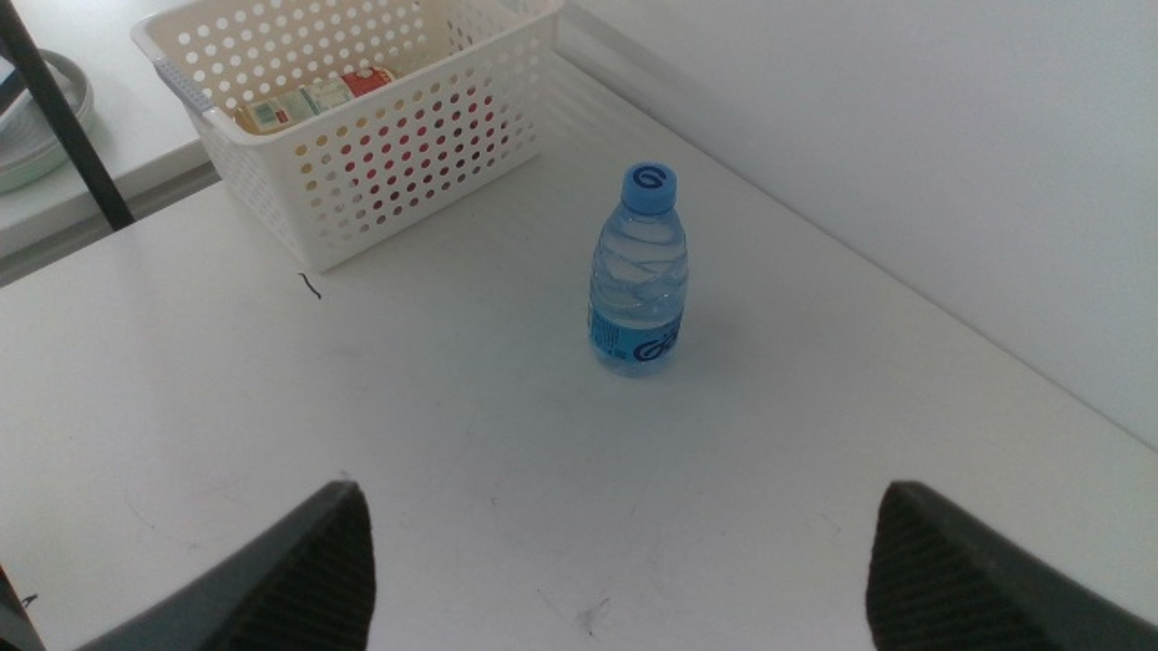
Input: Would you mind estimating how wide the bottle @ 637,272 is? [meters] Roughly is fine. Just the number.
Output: 0.06
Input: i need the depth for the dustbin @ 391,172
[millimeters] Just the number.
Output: 619
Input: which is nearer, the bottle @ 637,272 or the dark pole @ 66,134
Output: bottle
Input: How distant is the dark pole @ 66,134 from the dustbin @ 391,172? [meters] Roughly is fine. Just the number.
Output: 0.23
